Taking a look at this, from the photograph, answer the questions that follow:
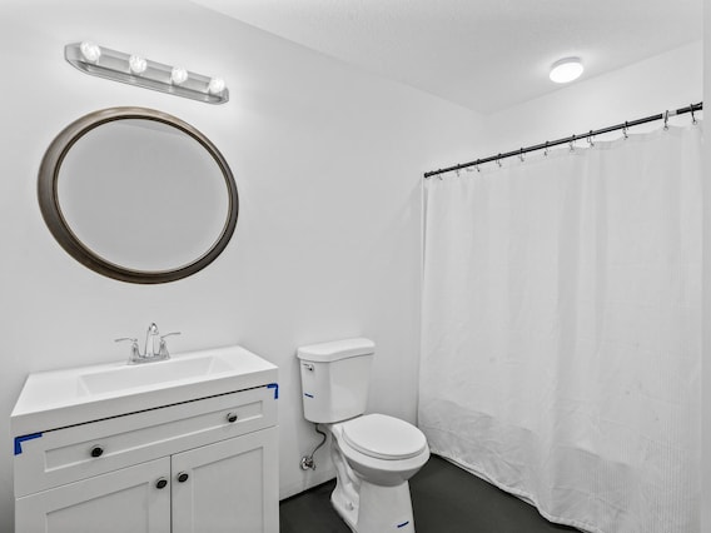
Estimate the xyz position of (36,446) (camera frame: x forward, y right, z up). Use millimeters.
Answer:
(1188, -933, -526)

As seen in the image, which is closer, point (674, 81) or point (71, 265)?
point (71, 265)

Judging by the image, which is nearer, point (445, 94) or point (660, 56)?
point (660, 56)

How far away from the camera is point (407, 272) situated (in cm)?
273

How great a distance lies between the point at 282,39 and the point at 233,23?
0.26m

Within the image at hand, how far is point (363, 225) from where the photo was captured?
2490 mm

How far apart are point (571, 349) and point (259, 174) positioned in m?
1.81

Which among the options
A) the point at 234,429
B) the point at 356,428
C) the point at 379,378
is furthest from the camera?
the point at 379,378

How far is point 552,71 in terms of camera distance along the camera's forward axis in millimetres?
2395

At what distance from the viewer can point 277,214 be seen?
7.00ft

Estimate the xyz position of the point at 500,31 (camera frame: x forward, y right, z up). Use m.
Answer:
(2.05, 0.74, 1.20)

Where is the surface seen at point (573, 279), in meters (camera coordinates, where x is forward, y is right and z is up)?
(2.01, 1.10, -0.07)

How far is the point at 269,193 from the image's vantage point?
211 centimetres

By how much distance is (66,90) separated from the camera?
161 centimetres

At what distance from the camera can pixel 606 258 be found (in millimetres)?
1874

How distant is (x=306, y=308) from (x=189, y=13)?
1535 millimetres

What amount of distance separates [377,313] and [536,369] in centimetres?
97

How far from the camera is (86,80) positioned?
164 cm

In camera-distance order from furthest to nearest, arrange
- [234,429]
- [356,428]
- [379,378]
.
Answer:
1. [379,378]
2. [356,428]
3. [234,429]

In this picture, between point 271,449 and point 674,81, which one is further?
point 674,81

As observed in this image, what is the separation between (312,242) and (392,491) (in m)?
1.30

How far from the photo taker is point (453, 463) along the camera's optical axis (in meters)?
2.56

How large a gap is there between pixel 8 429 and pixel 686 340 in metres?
2.65
